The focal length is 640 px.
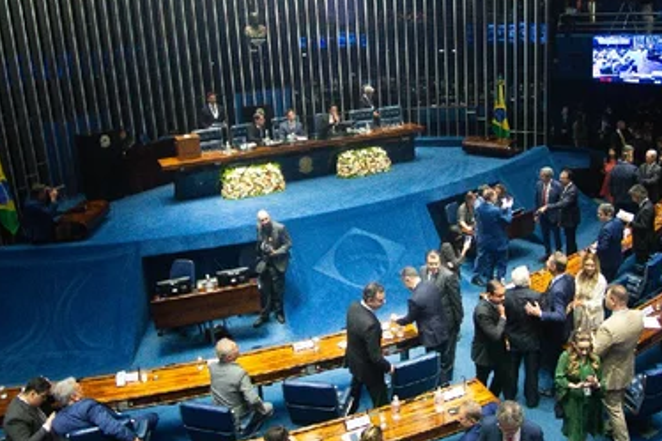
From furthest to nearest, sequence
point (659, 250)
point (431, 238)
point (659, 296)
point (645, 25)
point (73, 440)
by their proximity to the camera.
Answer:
point (645, 25) → point (431, 238) → point (659, 250) → point (659, 296) → point (73, 440)

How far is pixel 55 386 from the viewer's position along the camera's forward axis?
241 inches

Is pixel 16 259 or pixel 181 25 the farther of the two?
pixel 181 25

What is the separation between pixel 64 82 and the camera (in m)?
12.8

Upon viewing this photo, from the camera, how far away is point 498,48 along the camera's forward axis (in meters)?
15.3

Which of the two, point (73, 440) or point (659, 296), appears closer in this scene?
point (73, 440)

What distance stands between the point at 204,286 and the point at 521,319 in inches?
188

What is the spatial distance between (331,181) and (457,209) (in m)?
2.90

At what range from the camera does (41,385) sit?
234 inches

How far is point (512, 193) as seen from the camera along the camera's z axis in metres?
12.7

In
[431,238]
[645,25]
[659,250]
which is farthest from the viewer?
[645,25]

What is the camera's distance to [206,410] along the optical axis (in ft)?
19.8

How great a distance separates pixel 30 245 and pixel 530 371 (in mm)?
7874

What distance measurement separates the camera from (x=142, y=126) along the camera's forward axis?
1419 cm

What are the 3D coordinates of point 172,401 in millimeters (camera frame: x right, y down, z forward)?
(-1486, 1740, 6810)

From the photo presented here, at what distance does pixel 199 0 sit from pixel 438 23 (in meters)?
5.68

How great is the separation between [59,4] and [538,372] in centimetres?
1081

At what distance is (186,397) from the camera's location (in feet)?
22.7

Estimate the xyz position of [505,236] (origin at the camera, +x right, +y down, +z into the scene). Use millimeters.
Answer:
(2688, 244, 9595)

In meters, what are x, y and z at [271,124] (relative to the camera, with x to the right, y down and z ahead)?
(-1.19, -2.06, 13.94)

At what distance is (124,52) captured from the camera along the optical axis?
45.1ft

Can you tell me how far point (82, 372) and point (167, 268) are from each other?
6.41 ft

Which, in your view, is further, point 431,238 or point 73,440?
point 431,238
